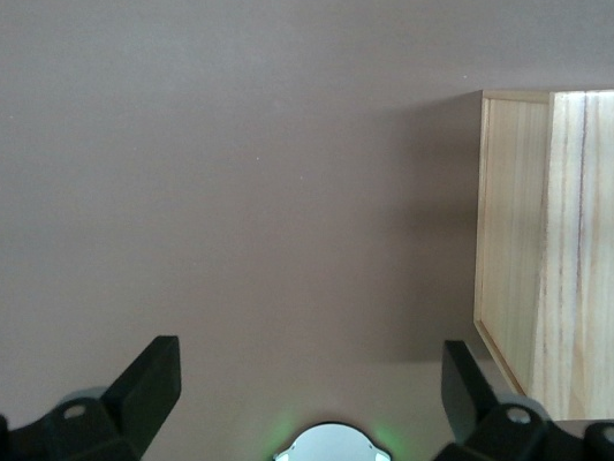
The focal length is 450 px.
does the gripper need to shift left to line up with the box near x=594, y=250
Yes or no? no
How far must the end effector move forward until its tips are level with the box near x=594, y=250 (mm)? roughly 261 mm
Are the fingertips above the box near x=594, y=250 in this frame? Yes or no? no
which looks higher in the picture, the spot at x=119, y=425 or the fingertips the fingertips
